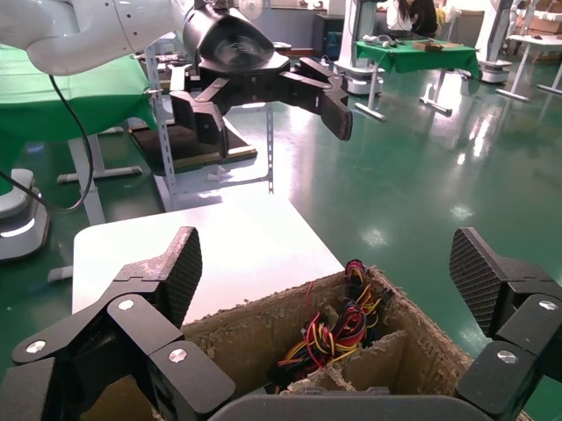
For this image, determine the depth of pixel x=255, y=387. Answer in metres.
It's 0.487 metres away.
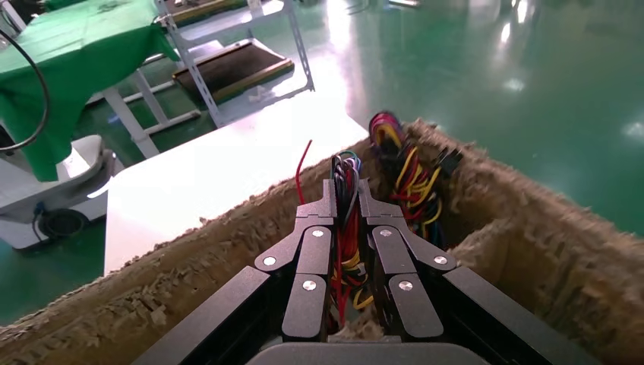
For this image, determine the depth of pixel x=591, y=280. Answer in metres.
It's 0.167 metres away.
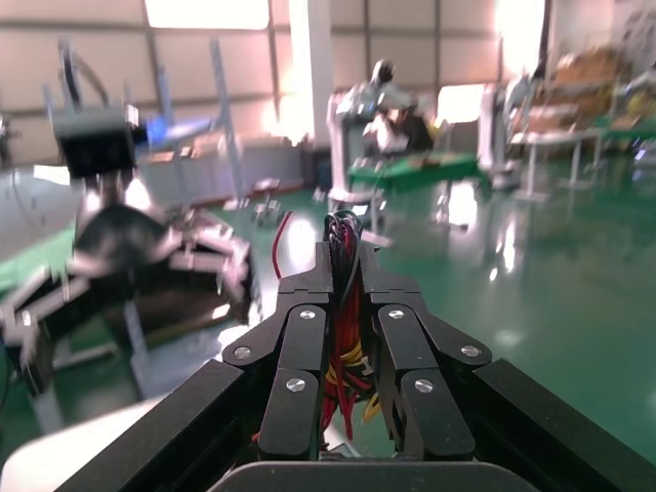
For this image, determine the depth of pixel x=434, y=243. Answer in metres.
It's 3.829 metres away.
